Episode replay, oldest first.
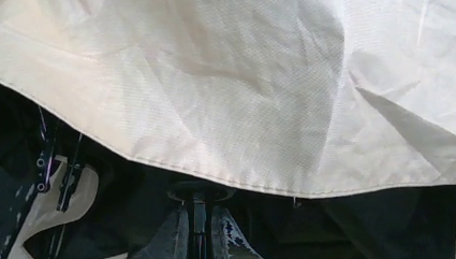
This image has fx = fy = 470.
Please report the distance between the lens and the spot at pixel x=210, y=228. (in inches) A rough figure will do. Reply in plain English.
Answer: Close to 5 inches.
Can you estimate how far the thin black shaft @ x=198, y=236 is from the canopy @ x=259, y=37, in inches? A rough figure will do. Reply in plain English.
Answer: Best guess: 2 inches.
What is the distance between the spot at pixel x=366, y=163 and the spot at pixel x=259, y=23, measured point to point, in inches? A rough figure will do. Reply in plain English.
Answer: About 2 inches, straight-line.
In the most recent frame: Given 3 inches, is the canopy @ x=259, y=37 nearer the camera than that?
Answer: No.
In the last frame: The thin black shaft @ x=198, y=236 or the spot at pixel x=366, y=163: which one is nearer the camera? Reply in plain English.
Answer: The thin black shaft @ x=198, y=236 sits closer.
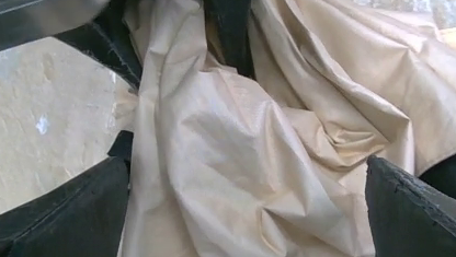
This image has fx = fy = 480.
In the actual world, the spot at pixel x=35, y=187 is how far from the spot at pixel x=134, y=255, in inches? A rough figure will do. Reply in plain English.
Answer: Around 5 inches.
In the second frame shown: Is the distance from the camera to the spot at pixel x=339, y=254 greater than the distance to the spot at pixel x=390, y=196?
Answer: Yes.
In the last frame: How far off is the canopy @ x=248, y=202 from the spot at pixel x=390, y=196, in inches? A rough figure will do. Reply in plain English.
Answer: Looks like 2 inches.
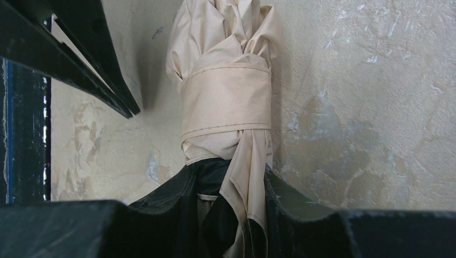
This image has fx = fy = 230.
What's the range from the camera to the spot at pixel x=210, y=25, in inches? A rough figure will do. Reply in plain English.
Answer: It's about 4 inches away.
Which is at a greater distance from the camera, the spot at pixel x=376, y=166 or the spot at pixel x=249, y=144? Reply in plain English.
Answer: The spot at pixel x=376, y=166 is the farther one.
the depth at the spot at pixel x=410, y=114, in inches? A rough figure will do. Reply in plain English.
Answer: 5 inches, roughly.
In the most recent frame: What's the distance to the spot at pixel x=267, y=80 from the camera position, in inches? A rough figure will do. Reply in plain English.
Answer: Roughly 4 inches.
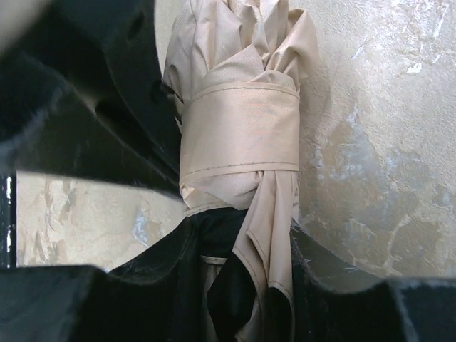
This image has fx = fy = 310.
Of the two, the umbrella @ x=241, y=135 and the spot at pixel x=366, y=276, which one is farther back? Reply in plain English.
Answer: Probably the umbrella @ x=241, y=135.
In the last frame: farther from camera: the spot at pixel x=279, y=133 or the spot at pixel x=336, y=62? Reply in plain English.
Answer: The spot at pixel x=336, y=62 is more distant.
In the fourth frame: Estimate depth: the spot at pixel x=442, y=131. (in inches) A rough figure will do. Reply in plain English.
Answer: The depth is 5 inches.
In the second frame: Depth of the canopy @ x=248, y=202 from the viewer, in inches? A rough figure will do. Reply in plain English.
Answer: Roughly 6 inches.
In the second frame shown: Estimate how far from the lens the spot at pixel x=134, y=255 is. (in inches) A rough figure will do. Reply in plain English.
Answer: About 6 inches from the camera.
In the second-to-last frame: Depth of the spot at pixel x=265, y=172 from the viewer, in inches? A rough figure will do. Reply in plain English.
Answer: Close to 4 inches.
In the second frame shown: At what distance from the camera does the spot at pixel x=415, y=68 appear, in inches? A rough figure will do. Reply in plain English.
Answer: It's about 7 inches away.
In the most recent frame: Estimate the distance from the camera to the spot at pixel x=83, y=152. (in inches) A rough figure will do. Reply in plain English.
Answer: Estimated at 3 inches.
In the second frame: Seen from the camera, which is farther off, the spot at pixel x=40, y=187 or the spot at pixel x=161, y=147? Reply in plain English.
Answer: The spot at pixel x=40, y=187, it's more distant.
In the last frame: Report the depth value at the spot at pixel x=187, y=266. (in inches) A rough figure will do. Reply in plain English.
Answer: Approximately 3 inches.
